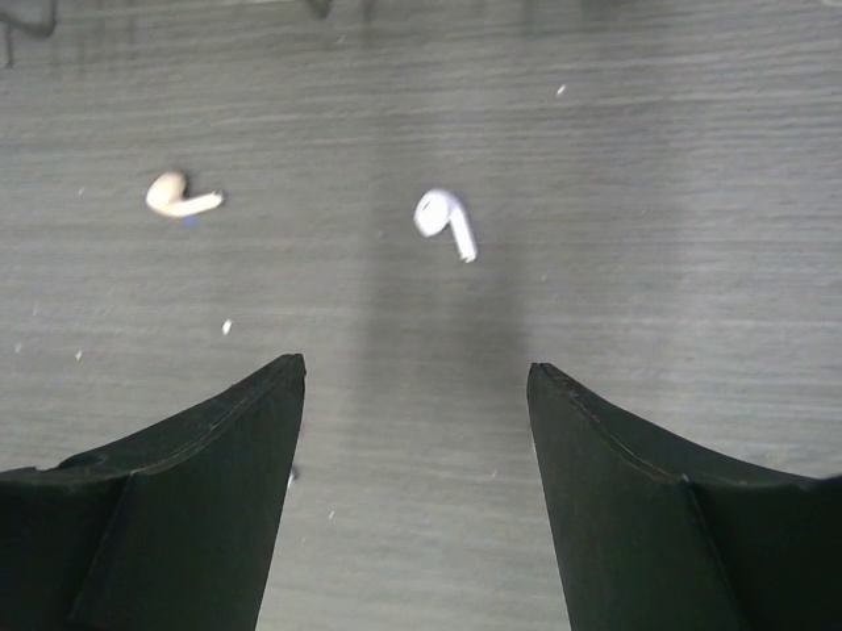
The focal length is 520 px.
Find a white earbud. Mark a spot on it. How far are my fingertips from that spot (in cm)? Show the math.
Where the fingertips would meet: pixel (413, 377), depth ~ 14.9 cm
White earbud: pixel (440, 209), depth ~ 20.7 cm
Forward = object depth - fingertip depth = 20.7 - 14.9 = 5.8 cm
Right of the fingertips ~ 1.0 cm
Down from the fingertips ~ -6.0 cm
Straight-line distance = sqrt(forward**2 + right**2 + down**2) = sqrt(5.8**2 + 1.0**2 + (-6.0)**2) = 8.4 cm
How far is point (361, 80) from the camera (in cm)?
21.1
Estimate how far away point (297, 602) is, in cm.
23.5
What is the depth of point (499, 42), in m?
0.201
